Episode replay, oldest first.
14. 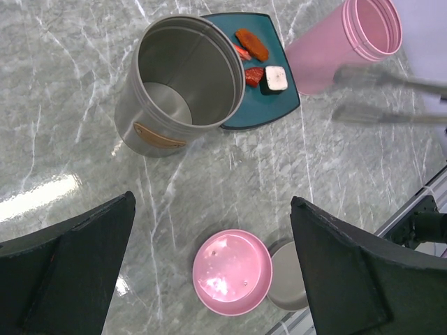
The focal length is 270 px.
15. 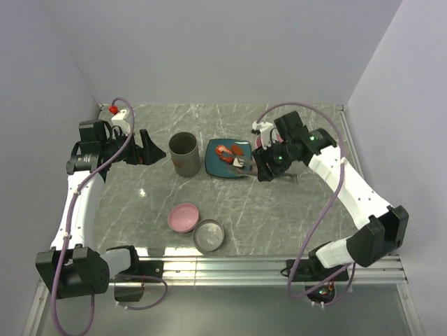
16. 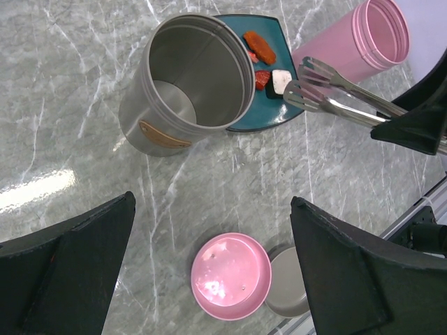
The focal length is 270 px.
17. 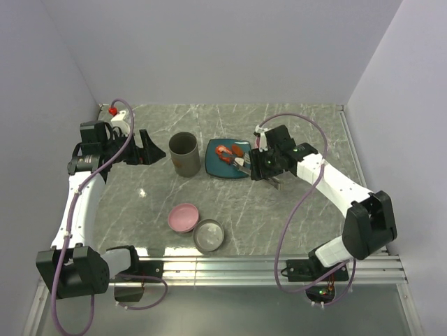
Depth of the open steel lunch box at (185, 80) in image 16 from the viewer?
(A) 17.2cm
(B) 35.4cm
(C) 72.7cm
(B) 35.4cm
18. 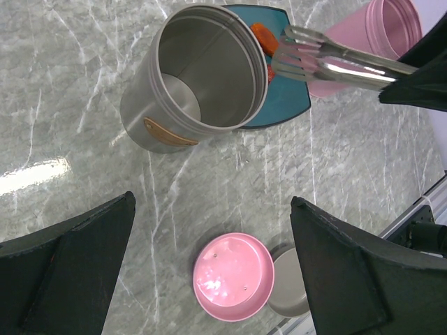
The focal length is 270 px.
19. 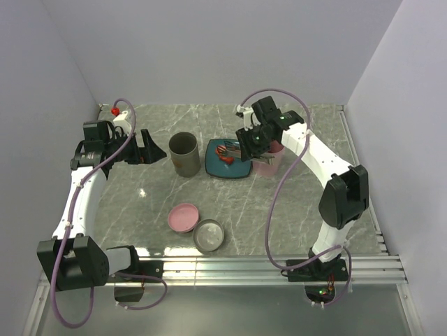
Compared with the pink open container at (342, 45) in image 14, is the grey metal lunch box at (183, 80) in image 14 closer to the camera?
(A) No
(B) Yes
(B) Yes
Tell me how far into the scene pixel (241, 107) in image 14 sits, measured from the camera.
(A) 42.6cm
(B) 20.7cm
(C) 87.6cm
(A) 42.6cm
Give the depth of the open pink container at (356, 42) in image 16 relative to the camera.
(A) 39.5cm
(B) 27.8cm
(A) 39.5cm
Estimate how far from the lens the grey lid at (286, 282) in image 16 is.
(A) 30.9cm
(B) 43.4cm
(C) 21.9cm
(B) 43.4cm
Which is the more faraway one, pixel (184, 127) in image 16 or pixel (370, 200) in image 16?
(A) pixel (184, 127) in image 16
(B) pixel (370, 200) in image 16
(B) pixel (370, 200) in image 16
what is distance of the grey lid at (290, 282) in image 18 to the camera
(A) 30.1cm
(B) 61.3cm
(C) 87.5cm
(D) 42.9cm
(D) 42.9cm
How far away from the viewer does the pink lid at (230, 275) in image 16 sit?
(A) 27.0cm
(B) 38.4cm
(B) 38.4cm
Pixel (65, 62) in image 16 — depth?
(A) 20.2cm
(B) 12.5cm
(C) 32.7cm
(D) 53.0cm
(C) 32.7cm
